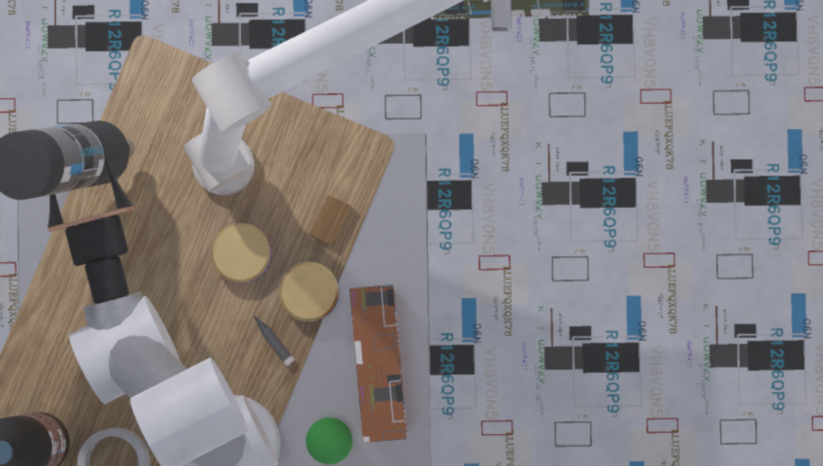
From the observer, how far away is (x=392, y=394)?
2.891 meters

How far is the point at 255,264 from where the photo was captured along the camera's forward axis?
3.155 metres

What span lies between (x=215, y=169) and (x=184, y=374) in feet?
1.102

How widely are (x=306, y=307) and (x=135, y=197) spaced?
0.973 ft

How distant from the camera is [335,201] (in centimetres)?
317.5

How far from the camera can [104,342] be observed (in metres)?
2.943

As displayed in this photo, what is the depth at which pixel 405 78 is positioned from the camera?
3.864m

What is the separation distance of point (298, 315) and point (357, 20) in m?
0.667

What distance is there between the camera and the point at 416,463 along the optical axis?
3.178 meters

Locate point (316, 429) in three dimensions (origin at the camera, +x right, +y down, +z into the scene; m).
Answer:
(-0.133, 0.277, 3.124)

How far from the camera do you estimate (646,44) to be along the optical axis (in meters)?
3.867

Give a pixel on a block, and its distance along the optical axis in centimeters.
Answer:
(330, 219), 317.4 centimeters

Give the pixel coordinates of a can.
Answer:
(241, 252)

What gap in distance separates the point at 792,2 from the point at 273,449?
1.332 m

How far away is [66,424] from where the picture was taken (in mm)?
3179

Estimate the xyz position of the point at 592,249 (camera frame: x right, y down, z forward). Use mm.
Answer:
(314, 29, 3849)

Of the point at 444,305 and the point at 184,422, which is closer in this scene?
the point at 184,422

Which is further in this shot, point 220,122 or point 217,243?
point 217,243

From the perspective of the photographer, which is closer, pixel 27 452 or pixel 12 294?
pixel 27 452
